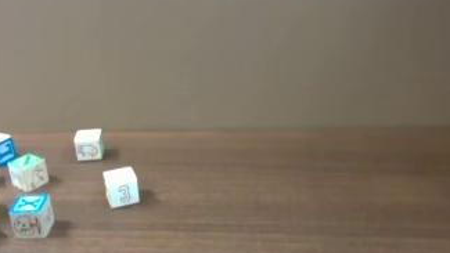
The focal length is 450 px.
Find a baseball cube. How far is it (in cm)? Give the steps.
Pixel: (33, 208)
Endpoints: (10, 217), (53, 217)
Size in the image = 53 - 10 = 43 px
Actual size ≈ 3.8 cm
Distance = focal length × actual size / size in the image = 450 × 3.8 / 43 = 39.8 cm
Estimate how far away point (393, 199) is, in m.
0.465
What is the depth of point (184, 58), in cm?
60.1
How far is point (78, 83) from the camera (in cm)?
62.0
